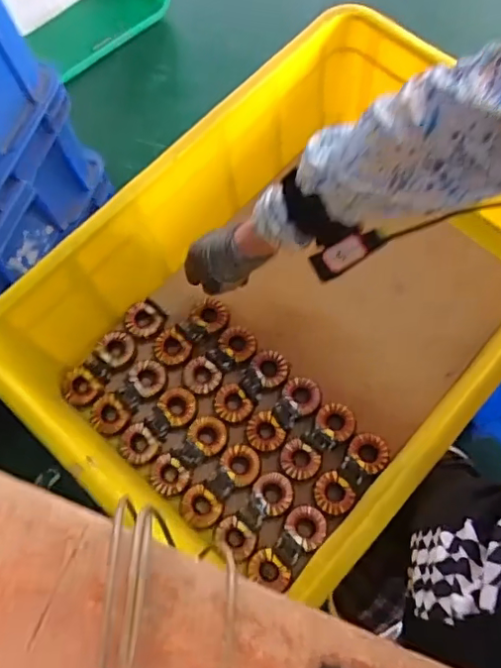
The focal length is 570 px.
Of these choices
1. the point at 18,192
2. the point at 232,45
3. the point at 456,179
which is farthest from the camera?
the point at 232,45

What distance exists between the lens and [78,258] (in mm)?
606

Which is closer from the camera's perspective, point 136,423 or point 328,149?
point 328,149

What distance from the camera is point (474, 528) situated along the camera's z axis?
1.086 feet

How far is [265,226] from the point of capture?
49.8 cm

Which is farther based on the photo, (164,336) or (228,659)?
(164,336)

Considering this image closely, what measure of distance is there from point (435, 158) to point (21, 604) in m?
0.359

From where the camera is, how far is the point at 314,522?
2.083ft

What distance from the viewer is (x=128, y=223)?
0.632 m

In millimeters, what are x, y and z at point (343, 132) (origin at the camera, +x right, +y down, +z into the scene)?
(79, -172, 478)

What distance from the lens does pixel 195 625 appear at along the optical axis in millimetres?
227

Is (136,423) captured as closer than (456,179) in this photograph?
No

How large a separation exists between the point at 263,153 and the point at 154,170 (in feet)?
0.712

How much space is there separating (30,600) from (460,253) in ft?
1.934

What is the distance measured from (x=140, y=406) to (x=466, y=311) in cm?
42.3

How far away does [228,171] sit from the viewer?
715 millimetres

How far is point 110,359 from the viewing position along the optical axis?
72.1 cm

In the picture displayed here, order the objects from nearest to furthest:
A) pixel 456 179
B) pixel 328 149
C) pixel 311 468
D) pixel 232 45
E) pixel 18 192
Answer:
1. pixel 456 179
2. pixel 328 149
3. pixel 311 468
4. pixel 18 192
5. pixel 232 45

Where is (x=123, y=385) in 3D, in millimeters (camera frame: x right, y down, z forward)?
(-157, 63, 711)

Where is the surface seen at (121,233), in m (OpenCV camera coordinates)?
(-0.142, -0.111, 0.632)

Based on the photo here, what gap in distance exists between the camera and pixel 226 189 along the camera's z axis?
740mm

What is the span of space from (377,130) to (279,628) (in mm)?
333

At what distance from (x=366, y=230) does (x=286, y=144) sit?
361 millimetres
